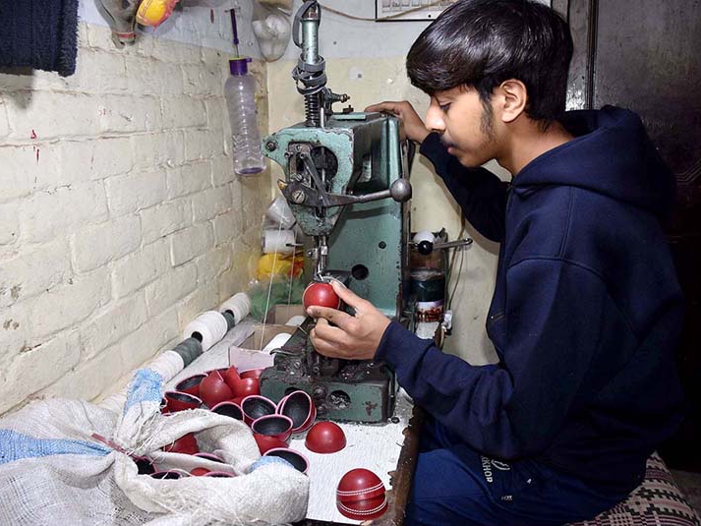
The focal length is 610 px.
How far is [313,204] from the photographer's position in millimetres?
1322

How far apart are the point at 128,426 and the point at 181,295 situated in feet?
2.40

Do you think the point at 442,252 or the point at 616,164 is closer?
the point at 616,164

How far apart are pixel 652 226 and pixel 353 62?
141cm

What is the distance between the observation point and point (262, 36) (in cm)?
223

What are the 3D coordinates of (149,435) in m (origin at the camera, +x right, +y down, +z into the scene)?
(-0.36, 0.31, 1.08)

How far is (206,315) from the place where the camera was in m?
1.83

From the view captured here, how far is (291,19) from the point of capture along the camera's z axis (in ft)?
7.46

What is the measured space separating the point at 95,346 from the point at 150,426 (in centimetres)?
39

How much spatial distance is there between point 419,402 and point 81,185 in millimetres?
858

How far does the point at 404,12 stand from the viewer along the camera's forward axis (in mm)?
2201

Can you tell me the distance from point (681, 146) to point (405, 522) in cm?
177

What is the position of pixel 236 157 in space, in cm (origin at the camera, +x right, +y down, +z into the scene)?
(-39, -36, 210)

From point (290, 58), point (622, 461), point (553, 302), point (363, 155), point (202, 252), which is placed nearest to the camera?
point (553, 302)

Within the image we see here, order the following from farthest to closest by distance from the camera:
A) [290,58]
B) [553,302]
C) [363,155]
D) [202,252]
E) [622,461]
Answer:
[290,58] → [202,252] → [363,155] → [622,461] → [553,302]

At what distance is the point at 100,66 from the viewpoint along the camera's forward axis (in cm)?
137

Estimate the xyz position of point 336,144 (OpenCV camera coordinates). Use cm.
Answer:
(-3, -26, 131)

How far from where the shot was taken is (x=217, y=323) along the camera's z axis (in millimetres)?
1803

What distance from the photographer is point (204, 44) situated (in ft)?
6.09

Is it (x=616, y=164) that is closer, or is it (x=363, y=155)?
(x=616, y=164)

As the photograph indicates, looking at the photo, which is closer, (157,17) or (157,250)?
(157,17)

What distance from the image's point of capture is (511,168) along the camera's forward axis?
135 cm

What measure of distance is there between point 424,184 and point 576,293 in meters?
1.36
